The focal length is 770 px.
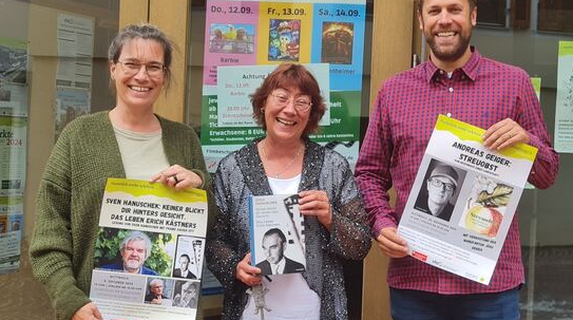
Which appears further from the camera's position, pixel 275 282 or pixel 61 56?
pixel 61 56

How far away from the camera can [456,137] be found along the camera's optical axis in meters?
2.60

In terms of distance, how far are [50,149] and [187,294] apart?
83.8 inches

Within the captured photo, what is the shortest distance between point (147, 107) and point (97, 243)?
0.49m

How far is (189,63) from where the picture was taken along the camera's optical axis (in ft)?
13.1

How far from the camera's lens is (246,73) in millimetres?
3914

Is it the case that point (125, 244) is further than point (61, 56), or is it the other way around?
point (61, 56)

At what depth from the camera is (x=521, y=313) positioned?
432 centimetres

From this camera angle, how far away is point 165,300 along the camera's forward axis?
2539 mm

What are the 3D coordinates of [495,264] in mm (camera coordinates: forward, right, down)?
(2606, 712, 356)

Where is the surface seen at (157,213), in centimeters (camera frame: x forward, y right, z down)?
(255, -42, 18)

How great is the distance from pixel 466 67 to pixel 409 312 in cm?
90

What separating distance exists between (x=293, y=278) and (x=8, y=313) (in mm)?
2482

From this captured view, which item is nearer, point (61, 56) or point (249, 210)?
point (249, 210)

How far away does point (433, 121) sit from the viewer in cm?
272

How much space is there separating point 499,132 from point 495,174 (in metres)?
0.16

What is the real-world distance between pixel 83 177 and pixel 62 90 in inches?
80.3

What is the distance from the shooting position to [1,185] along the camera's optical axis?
442 centimetres

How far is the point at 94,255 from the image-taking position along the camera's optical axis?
251cm

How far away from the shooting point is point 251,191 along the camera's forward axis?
2661 mm

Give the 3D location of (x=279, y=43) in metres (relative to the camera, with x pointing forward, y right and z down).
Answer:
(3.90, -0.04, -0.59)
